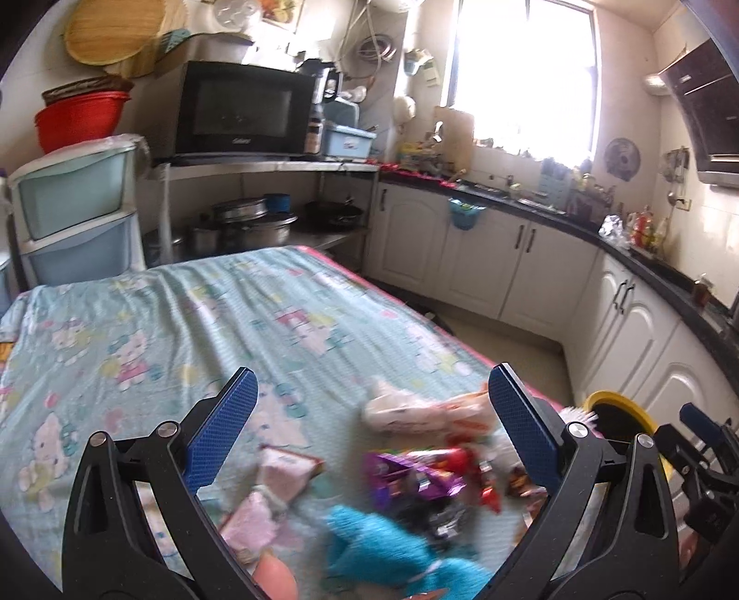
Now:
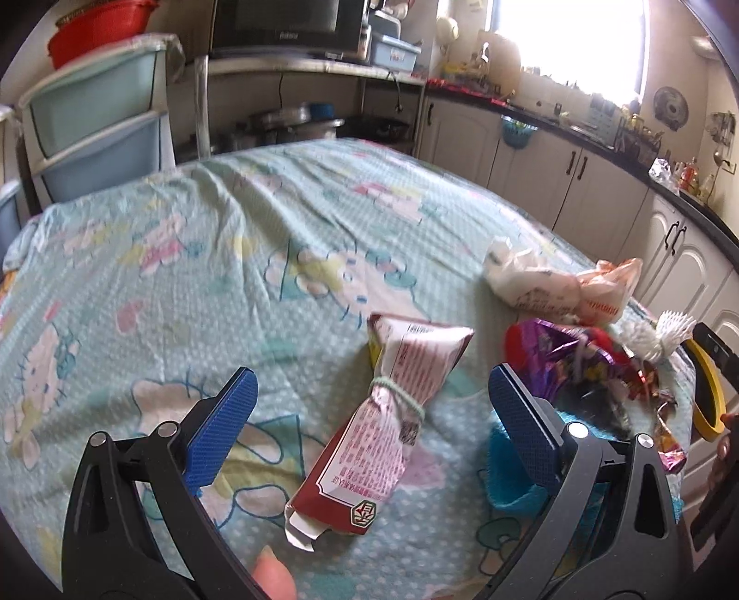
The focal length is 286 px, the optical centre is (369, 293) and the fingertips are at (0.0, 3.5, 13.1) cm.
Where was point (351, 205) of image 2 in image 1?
[272, 337]
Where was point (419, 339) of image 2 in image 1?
[283, 466]
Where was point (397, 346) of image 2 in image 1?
[268, 468]
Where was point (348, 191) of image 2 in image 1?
[274, 320]
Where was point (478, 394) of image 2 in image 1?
[335, 497]
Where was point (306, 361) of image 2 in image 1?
[226, 467]
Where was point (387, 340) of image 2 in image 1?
[263, 464]
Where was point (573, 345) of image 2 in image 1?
[405, 471]
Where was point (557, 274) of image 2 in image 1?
[415, 409]
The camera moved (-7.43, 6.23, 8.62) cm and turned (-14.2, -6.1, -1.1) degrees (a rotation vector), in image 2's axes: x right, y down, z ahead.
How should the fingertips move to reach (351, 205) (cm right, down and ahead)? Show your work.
Match in image 1: (272, 337)
Lens distortion: too large to triangulate
Depth by eye: about 31.4 cm
Right of the camera: about -2.0 cm
Down from the camera: about -10.1 cm
From the fingertips = (right, down, depth) - fingertips = (-2.0, -10.1, 31.4) - (0.0, 3.5, 13.1) = (-2.0, -13.6, 18.3) cm
If I closed now, would that point be between the fingertips? no
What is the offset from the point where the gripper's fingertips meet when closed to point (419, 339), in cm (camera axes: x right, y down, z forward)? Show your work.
Match in image 1: (283, 466)
Lens distortion: too large to triangulate
Depth by eye: about 13.9 cm
Right of the camera = (x - centre x) * depth / focal length = (419 - 369) * 13.9 / 286 = 2.4 cm
Down from the camera = (y - centre y) * depth / focal length = (339 - 293) * 13.9 / 286 = 2.2 cm
From the fingertips = (right, down, depth) - fingertips = (2.4, 2.2, 13.9) - (0.0, 3.5, 13.1) = (2.4, -1.3, 0.8) cm
If I closed now, would that point be between the fingertips? maybe
